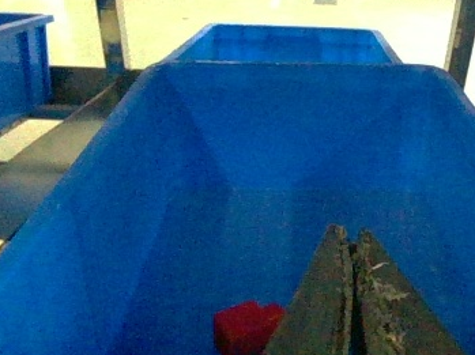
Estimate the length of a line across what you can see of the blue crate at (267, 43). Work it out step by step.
Physical size ≈ 33.4 cm
Edges: (186, 42), (388, 45)
Size in the image = sqrt((388 - 186)^2 + (45 - 42)^2) = 202 px
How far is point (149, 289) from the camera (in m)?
0.507
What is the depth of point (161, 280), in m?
0.520
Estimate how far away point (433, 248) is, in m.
0.569
